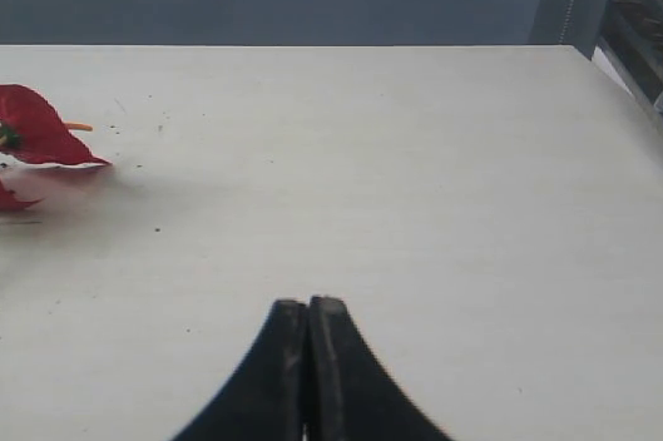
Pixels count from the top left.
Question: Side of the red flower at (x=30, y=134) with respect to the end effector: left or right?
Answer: Left

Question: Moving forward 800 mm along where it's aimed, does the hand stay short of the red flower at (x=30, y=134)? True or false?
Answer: False

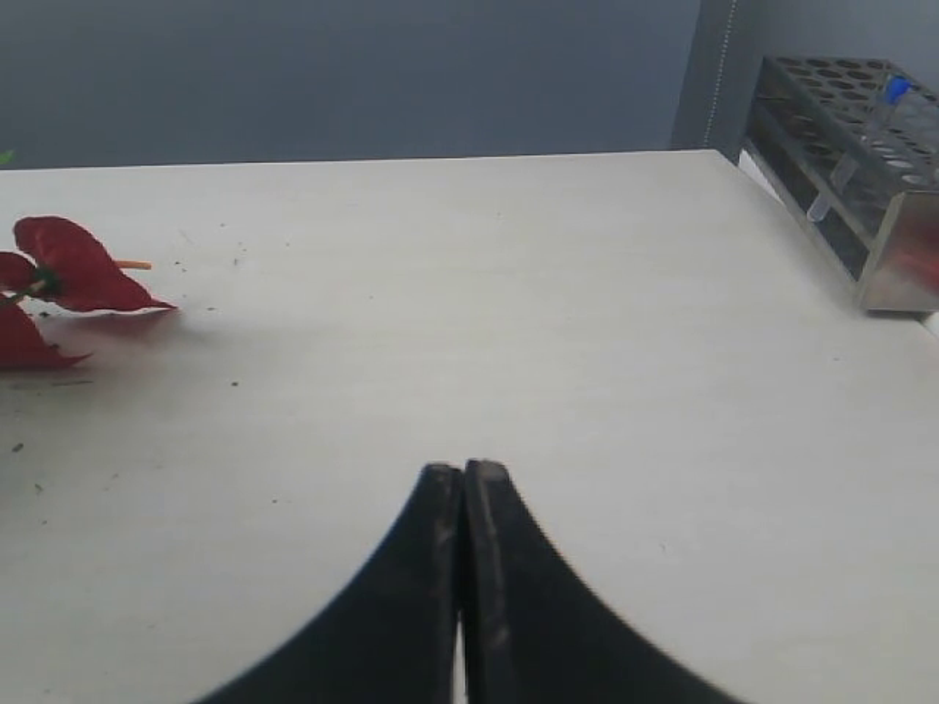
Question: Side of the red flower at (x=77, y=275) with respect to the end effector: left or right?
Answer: Left

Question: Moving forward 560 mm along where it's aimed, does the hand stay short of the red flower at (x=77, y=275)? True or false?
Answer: False

